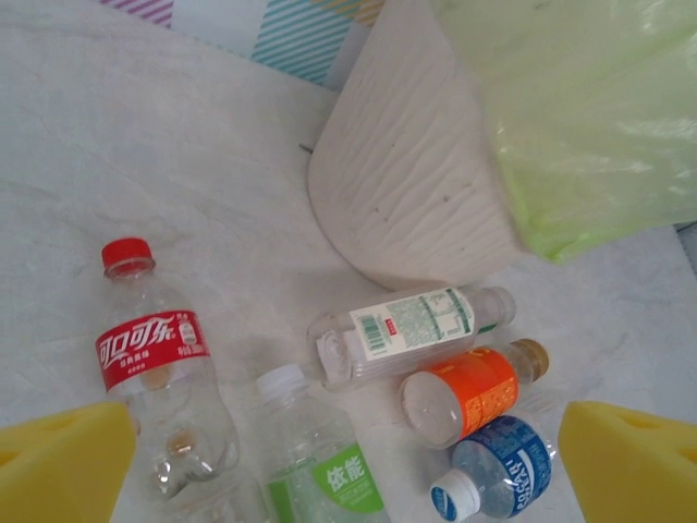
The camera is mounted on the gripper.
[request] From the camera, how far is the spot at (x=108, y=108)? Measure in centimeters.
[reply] Around 36.6 cm.
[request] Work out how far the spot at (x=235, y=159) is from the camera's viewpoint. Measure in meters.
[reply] 0.400 m from the camera.
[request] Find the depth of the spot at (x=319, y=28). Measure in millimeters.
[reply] Its depth is about 455 mm.
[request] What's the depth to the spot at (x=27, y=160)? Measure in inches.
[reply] I'd say 12.5 in.
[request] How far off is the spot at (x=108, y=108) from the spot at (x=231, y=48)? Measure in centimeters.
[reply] approx 16.9 cm
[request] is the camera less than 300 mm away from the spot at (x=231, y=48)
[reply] No
